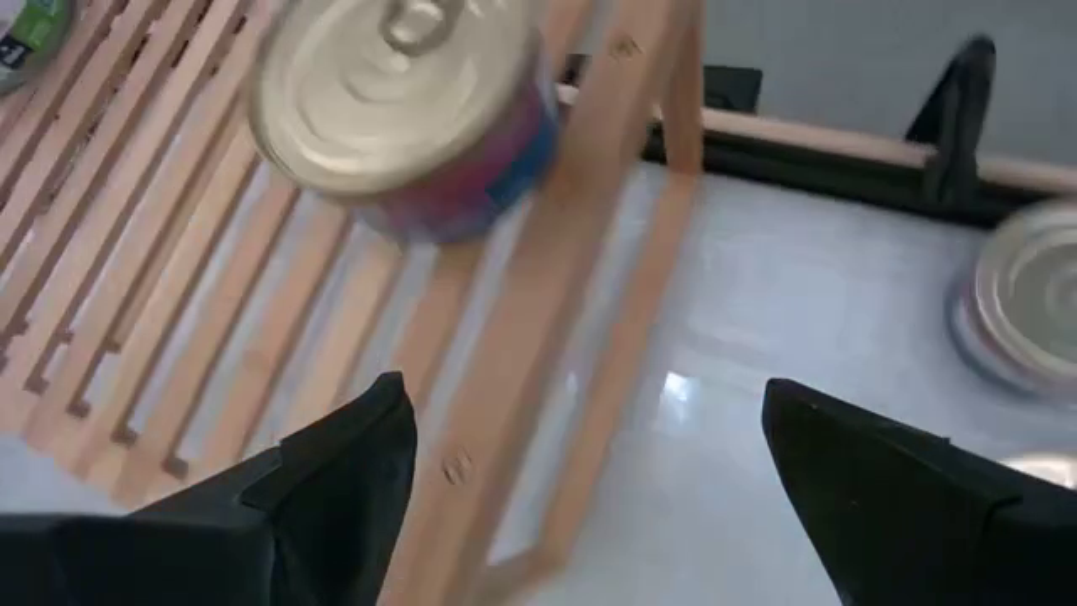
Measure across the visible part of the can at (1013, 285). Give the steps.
True size ≈ 8.1 cm
Opposite edges: (1013, 216), (1013, 388)
Size in the image = 388 - 216 = 172 px
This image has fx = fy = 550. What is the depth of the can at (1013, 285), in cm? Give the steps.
Distance from the camera = focal length × true size / size in the image = 550 × 8.1 / 172 = 25.9 cm
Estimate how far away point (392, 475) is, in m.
0.09
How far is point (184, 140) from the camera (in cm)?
21.9
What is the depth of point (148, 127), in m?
0.23
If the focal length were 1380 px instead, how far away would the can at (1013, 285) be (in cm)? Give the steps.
Distance from the camera = focal length × true size / size in the image = 1380 × 8.1 / 172 = 65.0 cm
